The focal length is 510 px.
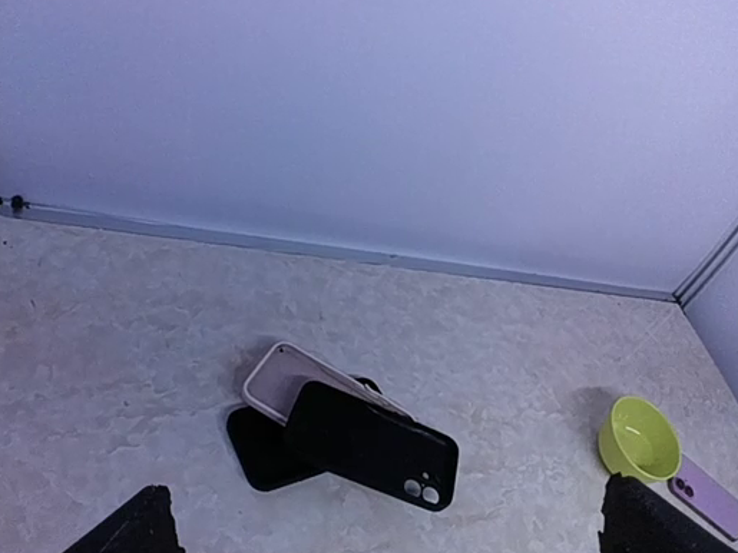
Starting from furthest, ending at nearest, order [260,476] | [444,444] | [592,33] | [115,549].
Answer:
[592,33] > [444,444] > [260,476] > [115,549]

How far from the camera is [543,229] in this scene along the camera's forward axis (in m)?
0.697

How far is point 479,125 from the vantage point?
0.555 m

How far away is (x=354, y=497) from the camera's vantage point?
1.319ft

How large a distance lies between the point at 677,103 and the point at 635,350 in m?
0.371

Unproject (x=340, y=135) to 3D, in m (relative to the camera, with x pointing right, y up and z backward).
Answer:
(-0.032, 0.153, -0.536)

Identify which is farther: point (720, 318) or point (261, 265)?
point (720, 318)

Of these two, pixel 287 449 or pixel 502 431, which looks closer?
pixel 287 449

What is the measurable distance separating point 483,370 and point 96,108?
0.510 m

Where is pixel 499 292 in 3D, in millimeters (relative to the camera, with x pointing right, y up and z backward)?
(178, -23, -679)

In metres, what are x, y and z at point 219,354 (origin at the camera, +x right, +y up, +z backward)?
(-0.140, -0.074, -0.459)

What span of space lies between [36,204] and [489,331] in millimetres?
579

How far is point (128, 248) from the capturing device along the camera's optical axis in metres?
0.507

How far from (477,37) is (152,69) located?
330 millimetres

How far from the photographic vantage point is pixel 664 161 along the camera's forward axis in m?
0.643

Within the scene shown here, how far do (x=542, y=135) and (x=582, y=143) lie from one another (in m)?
0.065

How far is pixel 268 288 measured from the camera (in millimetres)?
542

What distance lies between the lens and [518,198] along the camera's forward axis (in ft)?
2.118

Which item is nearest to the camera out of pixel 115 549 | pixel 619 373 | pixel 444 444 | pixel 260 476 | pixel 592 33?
pixel 115 549

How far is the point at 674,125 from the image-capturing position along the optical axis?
597mm

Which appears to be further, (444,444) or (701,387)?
(701,387)

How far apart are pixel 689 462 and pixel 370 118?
59.8 centimetres

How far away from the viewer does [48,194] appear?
20.05 inches
